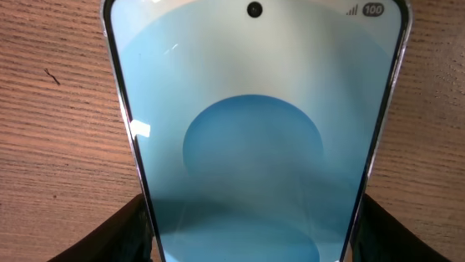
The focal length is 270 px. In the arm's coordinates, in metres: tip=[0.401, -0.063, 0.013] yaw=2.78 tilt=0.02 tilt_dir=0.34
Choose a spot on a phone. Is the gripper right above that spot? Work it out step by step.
Phone: pixel (255, 63)
Going straight down, the gripper lands at: (252, 209)
Gap right in the picture ≈ 0.001 m
Gap up in the picture ≈ 0.055 m
Picture right, in the arm's axes = (cos(yaw), sin(yaw)) = (cos(2.78), sin(2.78)) = (-0.935, 0.354)
Picture up, in the arm's axes = (-sin(yaw), cos(yaw)) = (-0.354, -0.935)
Move = gap right × picture right + gap up × picture up = 0.001 × (-0.935, 0.354) + 0.055 × (-0.354, -0.935) = (-0.020, -0.051) m
Target = tip + move = (0.401, -0.063) + (-0.020, -0.051) = (0.381, -0.114) m
Length of the move = √((-0.020)² + (-0.051)²) = 0.055 m
Lined up (within 0.02 m)? 0.055 ≥ 0.02, so no
